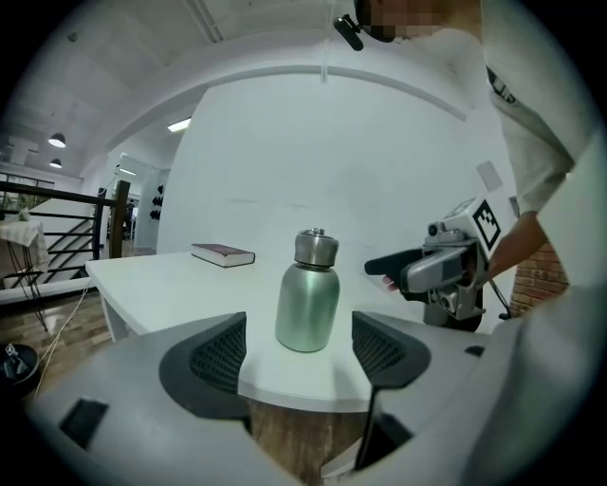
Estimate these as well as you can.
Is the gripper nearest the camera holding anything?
No, its jaws are open and empty.
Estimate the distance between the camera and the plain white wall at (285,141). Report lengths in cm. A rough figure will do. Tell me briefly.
The depth is 71 cm.
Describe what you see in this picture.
A green metal bottle and a dark red book sit on a white table in a white room, with a gripper in the foreground and a person holding another gripper on the right.
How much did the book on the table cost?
I can't tell from the photo.
